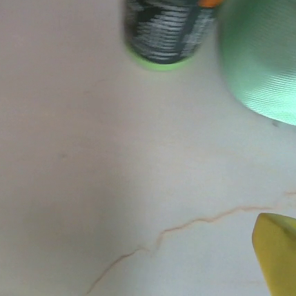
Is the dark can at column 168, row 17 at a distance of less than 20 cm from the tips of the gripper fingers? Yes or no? yes
